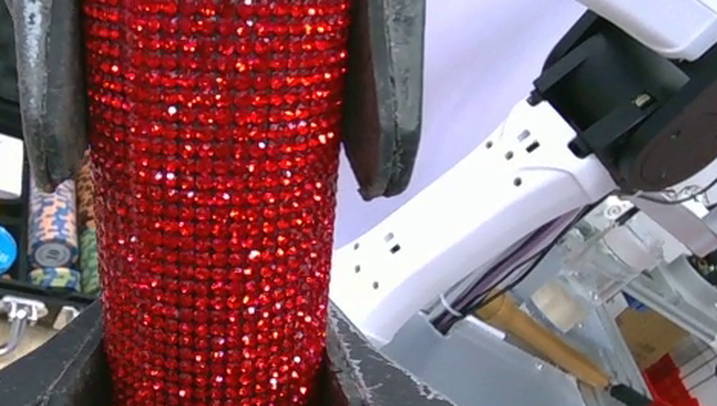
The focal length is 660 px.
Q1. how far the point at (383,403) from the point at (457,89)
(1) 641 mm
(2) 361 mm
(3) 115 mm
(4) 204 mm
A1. (1)

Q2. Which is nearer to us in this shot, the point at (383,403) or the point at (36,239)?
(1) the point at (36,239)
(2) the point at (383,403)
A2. (2)

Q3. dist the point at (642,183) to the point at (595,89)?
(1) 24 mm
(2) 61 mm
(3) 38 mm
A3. (2)

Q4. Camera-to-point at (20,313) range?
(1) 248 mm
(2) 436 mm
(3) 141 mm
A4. (2)

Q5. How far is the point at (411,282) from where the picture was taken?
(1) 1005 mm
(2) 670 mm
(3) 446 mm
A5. (3)

